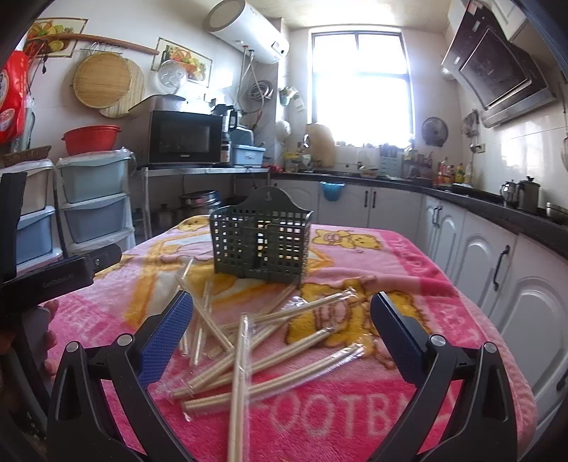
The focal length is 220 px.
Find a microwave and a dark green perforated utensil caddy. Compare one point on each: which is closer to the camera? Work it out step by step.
Microwave: pixel (158, 137), depth ≈ 80.2 cm
Dark green perforated utensil caddy: pixel (261, 236), depth ≈ 37.2 cm
Comparison: 37.2 < 80.2
Closer to the camera: dark green perforated utensil caddy
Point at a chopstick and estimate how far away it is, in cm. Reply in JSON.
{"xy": [279, 356], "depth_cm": 20.9}
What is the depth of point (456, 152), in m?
1.496
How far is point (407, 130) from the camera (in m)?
1.791
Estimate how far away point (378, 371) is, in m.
0.182
